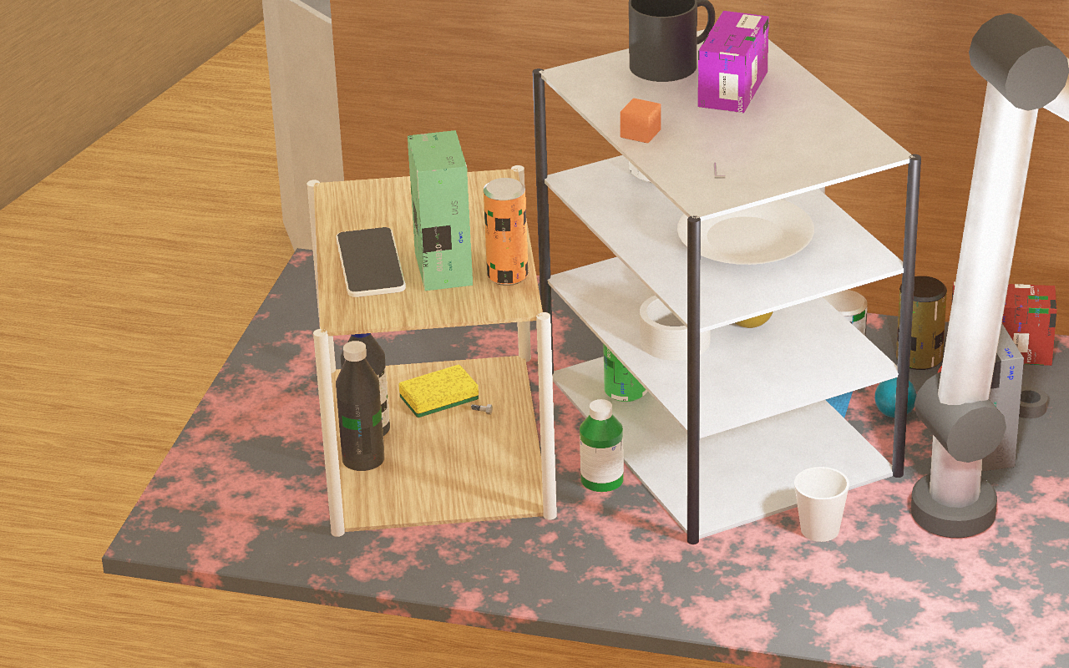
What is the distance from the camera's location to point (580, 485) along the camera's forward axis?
363.2cm

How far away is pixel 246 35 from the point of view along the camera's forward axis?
256.22 inches

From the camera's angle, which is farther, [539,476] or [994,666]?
[539,476]

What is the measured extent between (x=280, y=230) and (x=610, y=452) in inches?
89.75

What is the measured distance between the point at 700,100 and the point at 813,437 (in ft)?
1.71

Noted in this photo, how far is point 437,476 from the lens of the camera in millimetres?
3649

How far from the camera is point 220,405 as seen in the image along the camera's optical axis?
3816 millimetres

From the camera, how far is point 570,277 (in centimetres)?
375.8

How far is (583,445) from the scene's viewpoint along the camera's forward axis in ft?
11.79

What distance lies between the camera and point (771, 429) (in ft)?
12.20

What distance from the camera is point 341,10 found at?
4223mm

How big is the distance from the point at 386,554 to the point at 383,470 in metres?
0.18

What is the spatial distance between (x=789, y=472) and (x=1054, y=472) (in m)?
0.35

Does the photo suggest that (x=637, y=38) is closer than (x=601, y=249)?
Yes

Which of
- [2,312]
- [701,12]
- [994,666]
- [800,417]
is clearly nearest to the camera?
[994,666]

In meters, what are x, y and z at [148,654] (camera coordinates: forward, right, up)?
(4.586, -0.657, -0.544)

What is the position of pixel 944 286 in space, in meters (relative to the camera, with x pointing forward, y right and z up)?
(3.793, 0.576, 0.066)
